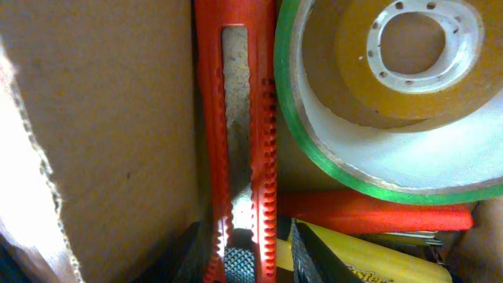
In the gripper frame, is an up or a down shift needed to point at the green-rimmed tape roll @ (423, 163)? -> It's up in the gripper's frame.
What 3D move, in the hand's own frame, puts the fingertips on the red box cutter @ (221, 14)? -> It's 0.9cm left, 7.4cm up and 1.7cm forward.
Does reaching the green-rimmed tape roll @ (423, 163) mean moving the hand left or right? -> Pretty sure it's right.
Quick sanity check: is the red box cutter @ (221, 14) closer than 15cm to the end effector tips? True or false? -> true
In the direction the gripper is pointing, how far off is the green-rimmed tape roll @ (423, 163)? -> That'd be 1.2cm.
